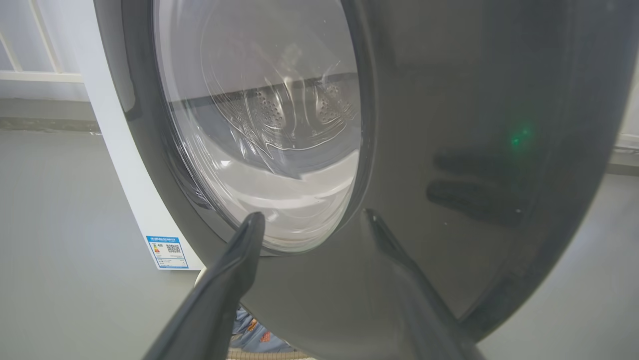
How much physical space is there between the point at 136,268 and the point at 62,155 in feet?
2.543

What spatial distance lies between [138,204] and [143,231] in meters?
0.074

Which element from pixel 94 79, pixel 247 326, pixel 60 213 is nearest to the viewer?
pixel 94 79

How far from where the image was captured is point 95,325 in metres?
0.459

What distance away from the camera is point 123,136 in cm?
38.2

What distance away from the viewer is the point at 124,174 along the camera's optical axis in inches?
16.48

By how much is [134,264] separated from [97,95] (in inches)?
16.99

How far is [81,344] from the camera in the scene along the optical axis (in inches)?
16.81

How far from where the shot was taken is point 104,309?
488 millimetres

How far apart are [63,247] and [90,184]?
0.307 metres

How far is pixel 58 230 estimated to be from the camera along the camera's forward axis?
641mm

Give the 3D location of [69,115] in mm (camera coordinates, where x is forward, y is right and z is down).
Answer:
(1039, -1099, -252)

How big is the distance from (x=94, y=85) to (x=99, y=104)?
2.9 cm

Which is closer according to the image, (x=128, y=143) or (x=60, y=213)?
(x=128, y=143)

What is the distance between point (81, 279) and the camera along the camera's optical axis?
53.4cm

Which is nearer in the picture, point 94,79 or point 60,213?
point 94,79

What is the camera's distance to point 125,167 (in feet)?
1.348

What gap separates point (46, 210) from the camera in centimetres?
69.9

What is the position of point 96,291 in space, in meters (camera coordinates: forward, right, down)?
(0.517, -0.486, 0.261)

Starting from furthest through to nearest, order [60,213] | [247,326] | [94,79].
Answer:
[60,213]
[247,326]
[94,79]

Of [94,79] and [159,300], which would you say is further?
[159,300]

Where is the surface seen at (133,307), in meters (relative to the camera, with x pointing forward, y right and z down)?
(0.502, -0.388, 0.284)

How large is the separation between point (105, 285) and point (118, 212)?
0.271 metres
